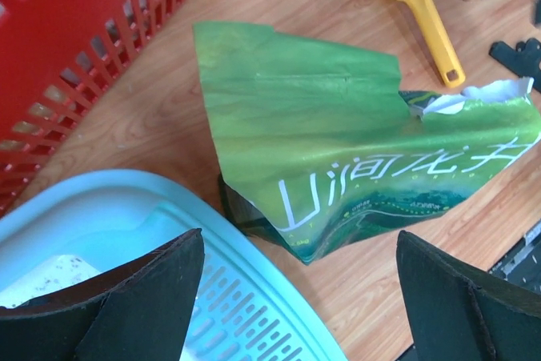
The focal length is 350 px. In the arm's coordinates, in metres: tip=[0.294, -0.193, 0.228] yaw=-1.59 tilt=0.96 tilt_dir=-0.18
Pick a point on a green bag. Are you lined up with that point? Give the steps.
Green bag: pixel (349, 164)
Spot straight below the gripper: (280, 230)
Gap right in the picture ≈ 0.035 m
Gap up in the picture ≈ 0.037 m
Picture right, in the arm's axes = (cos(yaw), sin(yaw)) = (cos(-1.59), sin(-1.59)) = (-0.019, -1.000)
Picture up, in the arm's axes = (-sin(yaw), cos(yaw)) = (1.000, -0.019)
Move = gap right × picture right + gap up × picture up = 0.035 × (-0.019, -1.000) + 0.037 × (1.000, -0.019) = (0.036, -0.036) m
Target = tip + move = (0.294, -0.193) + (0.036, -0.036) = (0.330, -0.229) m
Length of the move = √(0.036² + (-0.036)²) = 0.051 m
Lined up (within 0.02 m)? 0.051 ≥ 0.02, so no
